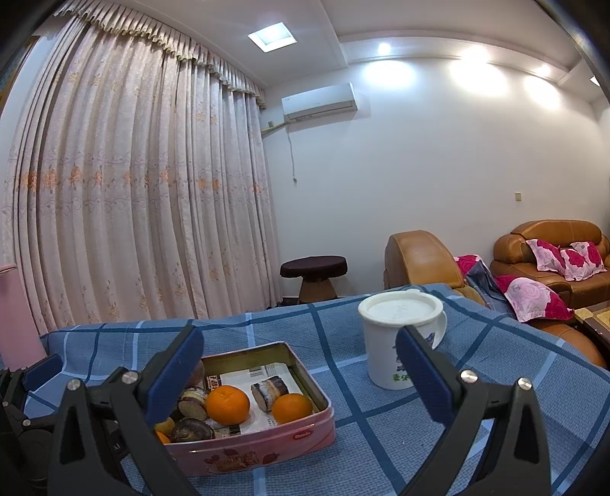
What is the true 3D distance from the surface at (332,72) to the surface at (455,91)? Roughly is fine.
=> Around 5 feet.
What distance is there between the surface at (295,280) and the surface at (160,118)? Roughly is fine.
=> Around 7 feet.
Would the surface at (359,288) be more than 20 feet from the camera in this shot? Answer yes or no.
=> No.
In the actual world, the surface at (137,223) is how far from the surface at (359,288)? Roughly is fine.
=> Around 7 feet.
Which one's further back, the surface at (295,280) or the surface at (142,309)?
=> The surface at (295,280).
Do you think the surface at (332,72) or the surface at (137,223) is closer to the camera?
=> The surface at (137,223).
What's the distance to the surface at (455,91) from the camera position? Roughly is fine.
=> Around 5 feet.
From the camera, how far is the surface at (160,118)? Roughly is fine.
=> Around 4 feet.
